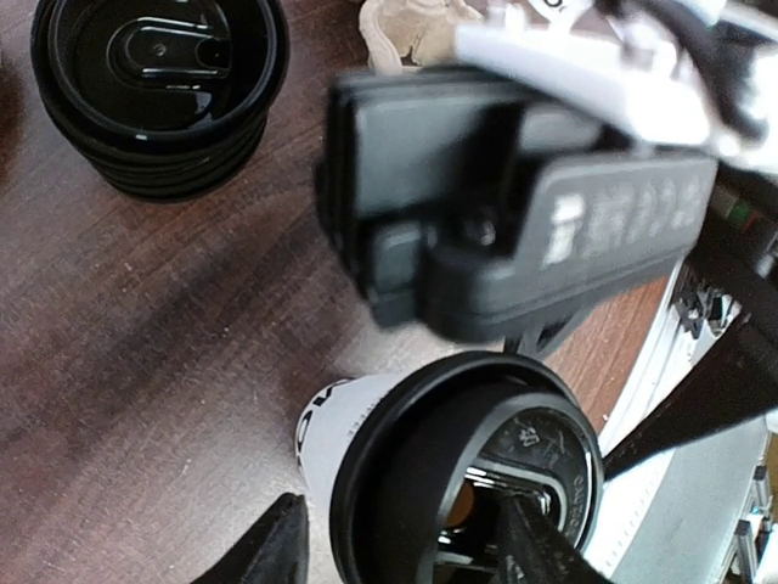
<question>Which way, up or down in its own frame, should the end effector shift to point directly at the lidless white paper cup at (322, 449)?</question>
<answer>down</answer>
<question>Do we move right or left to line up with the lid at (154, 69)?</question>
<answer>left</answer>
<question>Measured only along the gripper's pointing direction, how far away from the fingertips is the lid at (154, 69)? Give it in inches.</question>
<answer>~2.5 inches</answer>
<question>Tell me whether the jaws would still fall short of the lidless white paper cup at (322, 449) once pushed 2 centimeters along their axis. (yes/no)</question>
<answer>yes</answer>
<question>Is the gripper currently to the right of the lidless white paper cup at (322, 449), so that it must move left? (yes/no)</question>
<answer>yes</answer>
